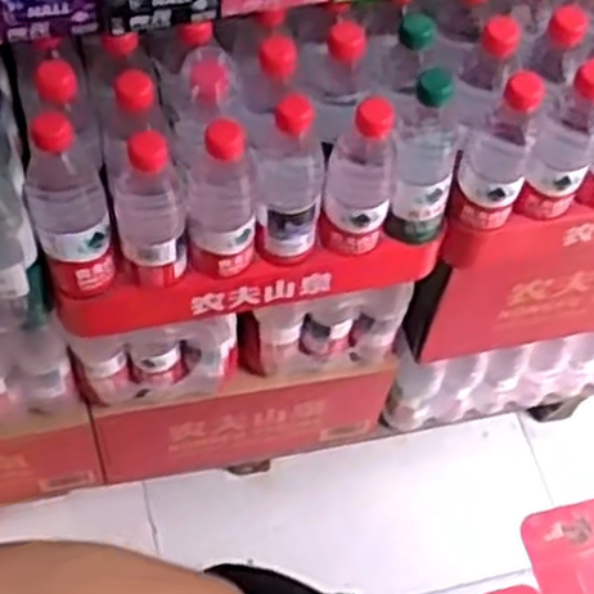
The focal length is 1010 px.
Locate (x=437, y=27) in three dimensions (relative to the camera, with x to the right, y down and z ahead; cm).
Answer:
(13.5, -25.7, 99.1)

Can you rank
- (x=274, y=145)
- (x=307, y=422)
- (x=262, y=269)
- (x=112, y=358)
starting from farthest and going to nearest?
(x=307, y=422) > (x=112, y=358) > (x=262, y=269) > (x=274, y=145)

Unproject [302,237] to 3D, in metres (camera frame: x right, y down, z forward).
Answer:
(0.005, -0.057, 0.983)

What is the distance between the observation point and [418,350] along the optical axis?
128.0 centimetres

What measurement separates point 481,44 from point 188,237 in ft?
1.099

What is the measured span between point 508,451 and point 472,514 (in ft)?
0.378

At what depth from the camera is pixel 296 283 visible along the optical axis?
1.039 metres

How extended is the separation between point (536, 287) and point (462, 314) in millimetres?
91

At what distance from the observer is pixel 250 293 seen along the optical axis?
1.034 meters

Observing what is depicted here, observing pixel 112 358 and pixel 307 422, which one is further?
pixel 307 422

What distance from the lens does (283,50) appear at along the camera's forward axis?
0.905 m

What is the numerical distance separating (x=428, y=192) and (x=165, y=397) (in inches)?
17.18

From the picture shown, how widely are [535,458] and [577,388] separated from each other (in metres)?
0.139

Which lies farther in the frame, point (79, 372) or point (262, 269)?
point (79, 372)

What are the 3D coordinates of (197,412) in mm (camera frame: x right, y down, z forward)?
(-127, 147, 1281)

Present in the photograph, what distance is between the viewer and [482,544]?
154.2cm

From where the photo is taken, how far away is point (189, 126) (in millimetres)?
914

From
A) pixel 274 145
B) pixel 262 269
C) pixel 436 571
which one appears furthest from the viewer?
pixel 436 571

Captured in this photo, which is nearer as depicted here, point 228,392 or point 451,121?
point 451,121

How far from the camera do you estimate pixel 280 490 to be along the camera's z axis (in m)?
1.536

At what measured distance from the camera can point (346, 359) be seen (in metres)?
1.257

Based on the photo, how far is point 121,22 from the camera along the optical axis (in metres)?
0.885

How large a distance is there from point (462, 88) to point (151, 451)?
657 mm
